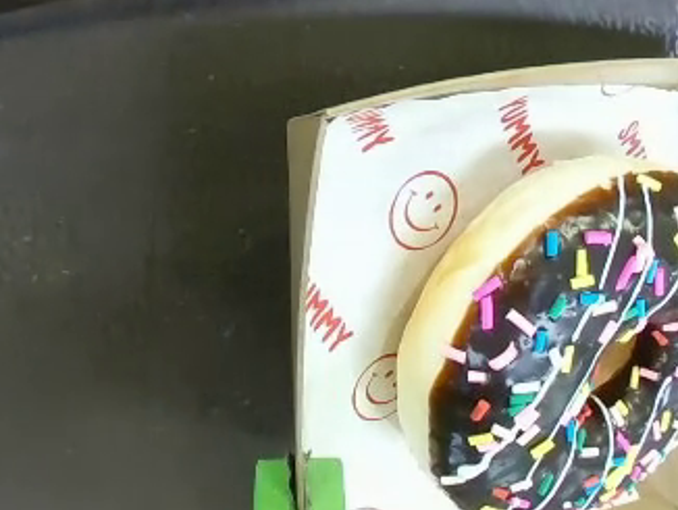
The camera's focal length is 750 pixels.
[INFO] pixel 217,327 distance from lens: 0.201 metres
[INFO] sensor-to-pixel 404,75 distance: 0.186 metres
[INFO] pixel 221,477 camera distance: 0.220 metres
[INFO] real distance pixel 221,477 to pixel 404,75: 0.128 metres
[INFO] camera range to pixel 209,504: 0.223 metres
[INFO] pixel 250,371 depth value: 0.208 metres
